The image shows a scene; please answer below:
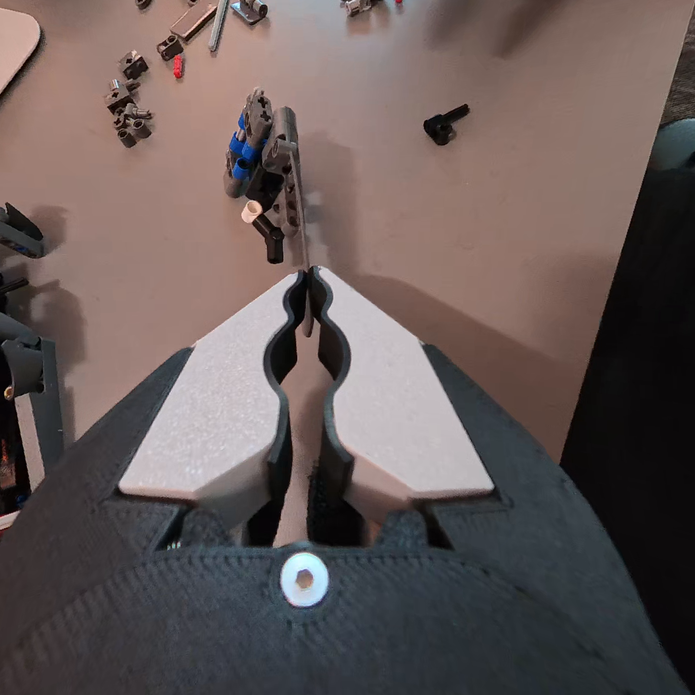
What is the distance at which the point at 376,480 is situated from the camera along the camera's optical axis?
0.227 ft

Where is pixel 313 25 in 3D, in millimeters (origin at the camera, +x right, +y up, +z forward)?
(-23, 204, 222)

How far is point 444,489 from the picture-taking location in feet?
0.224

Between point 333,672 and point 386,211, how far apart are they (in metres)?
0.183

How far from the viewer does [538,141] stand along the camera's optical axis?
0.648 feet

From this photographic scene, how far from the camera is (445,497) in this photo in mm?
68

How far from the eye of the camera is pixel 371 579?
0.174ft

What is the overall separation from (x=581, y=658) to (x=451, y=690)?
1.5 cm

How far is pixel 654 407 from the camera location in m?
0.300

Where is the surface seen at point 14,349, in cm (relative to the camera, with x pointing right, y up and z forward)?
(-15.5, 0.0, 16.2)

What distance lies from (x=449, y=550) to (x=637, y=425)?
30.0 cm

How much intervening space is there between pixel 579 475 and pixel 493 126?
23.7 cm

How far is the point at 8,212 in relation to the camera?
0.178m

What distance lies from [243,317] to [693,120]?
1354mm

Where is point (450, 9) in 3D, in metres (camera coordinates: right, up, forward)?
(0.059, 0.202, 0.218)

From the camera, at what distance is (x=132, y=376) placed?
18.2 cm

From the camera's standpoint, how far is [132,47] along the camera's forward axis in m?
0.228

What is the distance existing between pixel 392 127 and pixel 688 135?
1.172 m
